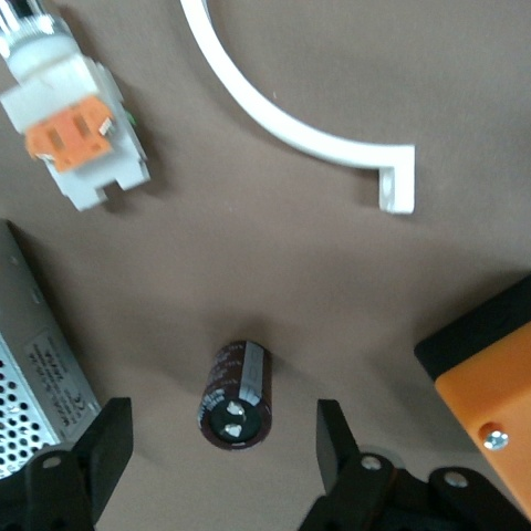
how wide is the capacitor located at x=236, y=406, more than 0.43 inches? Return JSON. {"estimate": true}
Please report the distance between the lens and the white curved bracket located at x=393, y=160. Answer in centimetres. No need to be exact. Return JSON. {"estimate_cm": 16}
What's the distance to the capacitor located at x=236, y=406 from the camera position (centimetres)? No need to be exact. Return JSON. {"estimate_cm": 16}
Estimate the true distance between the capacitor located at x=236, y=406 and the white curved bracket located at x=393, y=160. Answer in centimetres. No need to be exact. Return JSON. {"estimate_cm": 11}
